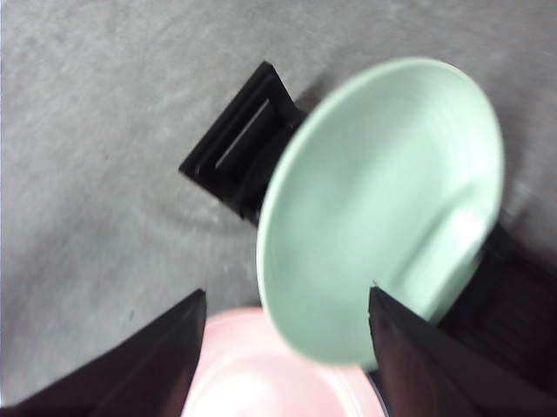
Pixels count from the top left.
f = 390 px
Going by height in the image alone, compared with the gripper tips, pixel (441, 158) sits higher.
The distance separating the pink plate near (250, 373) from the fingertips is 23.9 cm.
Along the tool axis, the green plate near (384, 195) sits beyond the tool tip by 15.2 cm.
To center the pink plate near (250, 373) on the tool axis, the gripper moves 3.0 cm to the left and 18.0 cm down.
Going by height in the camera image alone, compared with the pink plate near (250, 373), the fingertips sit higher.
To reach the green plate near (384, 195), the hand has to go right.
